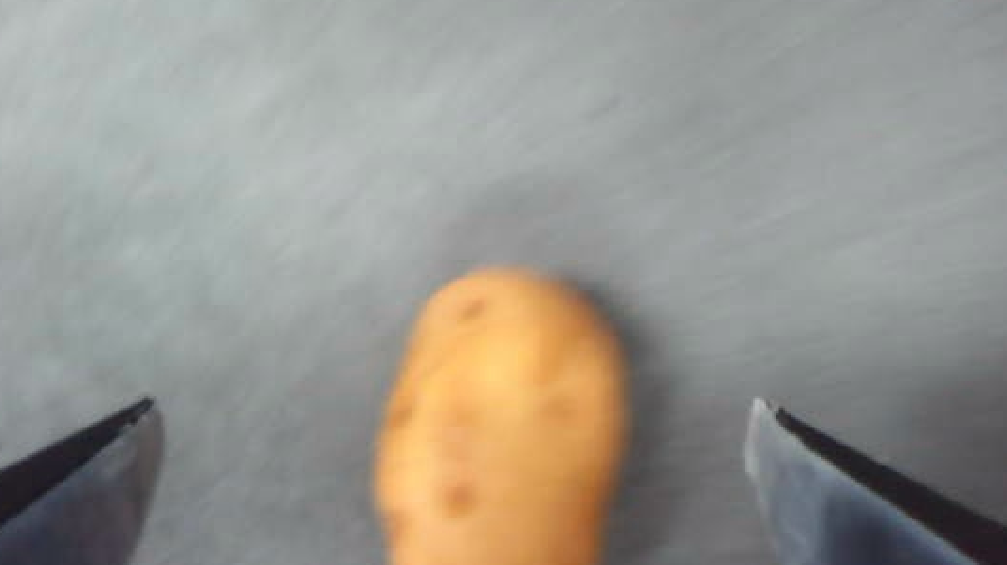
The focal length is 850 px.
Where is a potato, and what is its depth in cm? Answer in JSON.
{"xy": [505, 448], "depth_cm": 20.1}
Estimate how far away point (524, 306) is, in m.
0.222
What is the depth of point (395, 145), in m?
0.295
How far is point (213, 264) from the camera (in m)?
0.293
